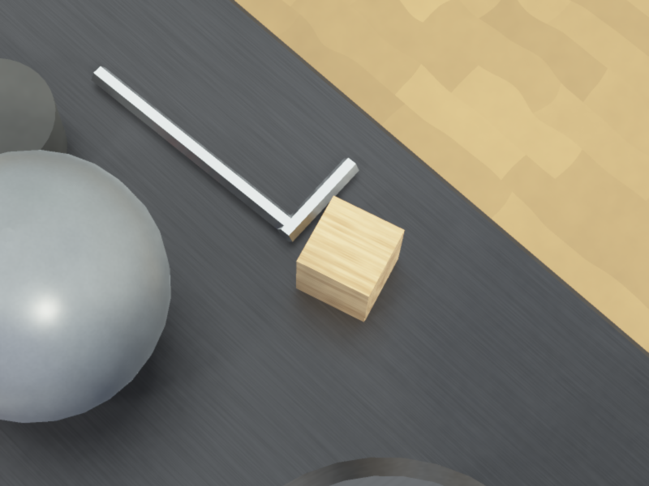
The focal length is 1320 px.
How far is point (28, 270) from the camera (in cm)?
29.0
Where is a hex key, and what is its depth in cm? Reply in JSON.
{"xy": [222, 170], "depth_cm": 36.7}
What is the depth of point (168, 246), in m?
0.363
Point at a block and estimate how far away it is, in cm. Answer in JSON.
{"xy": [348, 258], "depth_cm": 34.1}
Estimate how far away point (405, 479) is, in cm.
21.8
